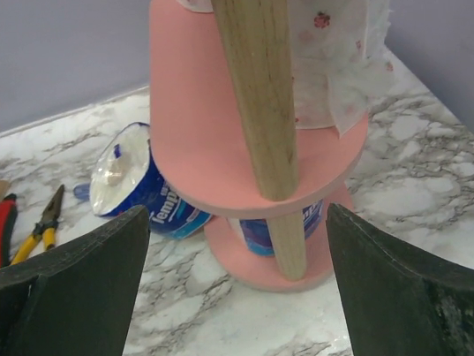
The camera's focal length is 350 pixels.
Moving the marble @ (427, 183) toward the wooden post @ (249, 0): up or down, as seen in the picture?
Up.
Is the gripper situated to the left of the marble @ (427, 183)? Reply YES or NO.
YES.
From the camera's view, to reach the marble @ (427, 183), which way must the wooden post @ (249, 0) travel horizontally?
Right.
